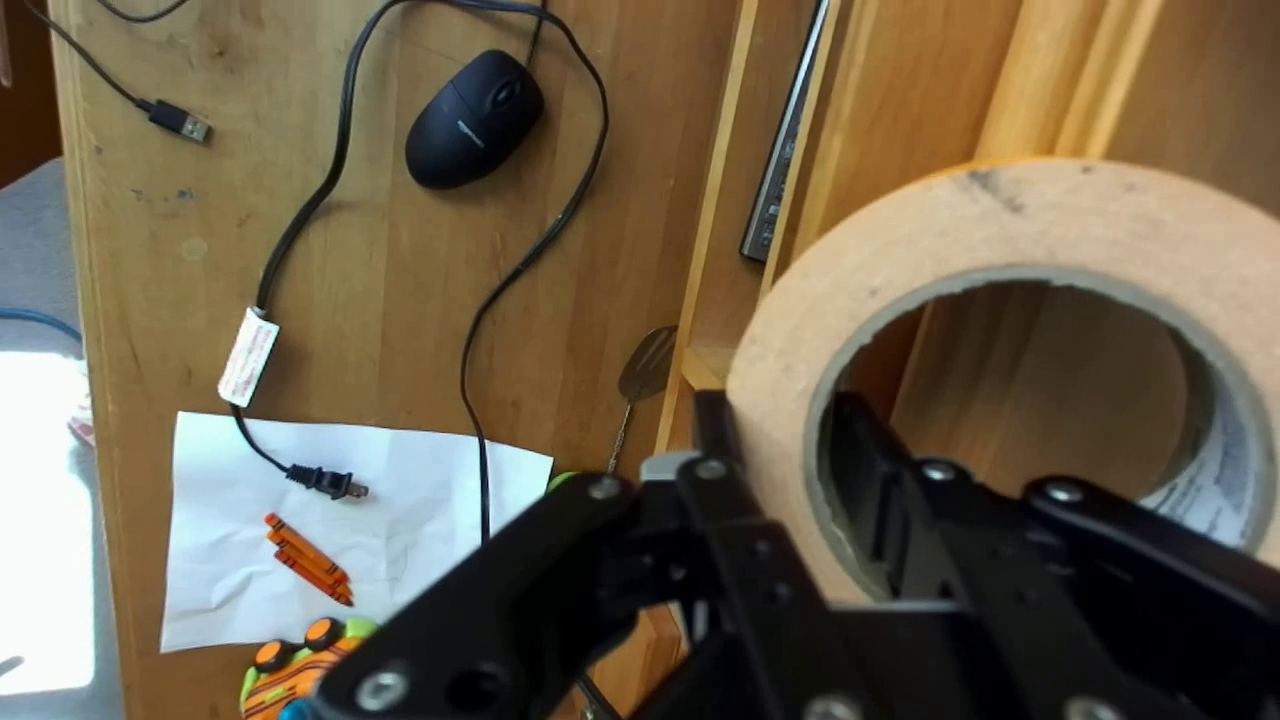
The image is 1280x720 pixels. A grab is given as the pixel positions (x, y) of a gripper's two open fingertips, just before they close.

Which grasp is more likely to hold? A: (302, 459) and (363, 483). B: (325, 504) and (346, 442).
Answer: B

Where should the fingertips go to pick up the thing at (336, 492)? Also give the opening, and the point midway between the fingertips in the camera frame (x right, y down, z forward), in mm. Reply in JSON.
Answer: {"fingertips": [[317, 496], [349, 446]], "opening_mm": 50, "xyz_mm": [-244, 85, 574]}

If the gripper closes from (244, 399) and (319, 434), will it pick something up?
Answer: No

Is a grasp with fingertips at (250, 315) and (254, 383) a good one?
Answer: No

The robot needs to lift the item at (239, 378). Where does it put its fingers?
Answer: [[218, 340], [283, 360]]

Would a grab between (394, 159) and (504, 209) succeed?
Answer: No

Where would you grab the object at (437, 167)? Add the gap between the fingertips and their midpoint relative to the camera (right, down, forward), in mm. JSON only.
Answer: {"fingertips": [[422, 81], [516, 167]], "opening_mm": 83, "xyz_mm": [-120, -165, 510]}

